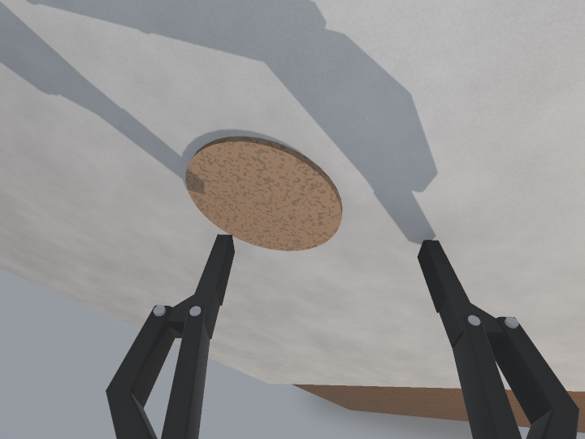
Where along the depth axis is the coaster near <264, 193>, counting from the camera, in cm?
The coaster near <264, 193> sits about 17.1 centimetres away.
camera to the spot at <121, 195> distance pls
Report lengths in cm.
Estimated at 21.6 centimetres.
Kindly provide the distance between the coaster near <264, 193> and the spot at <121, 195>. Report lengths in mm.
About 109 millimetres apart.
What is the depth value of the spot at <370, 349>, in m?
Approximately 0.334 metres.
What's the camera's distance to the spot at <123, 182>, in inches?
Looks like 8.0 inches.
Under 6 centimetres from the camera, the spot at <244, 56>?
no
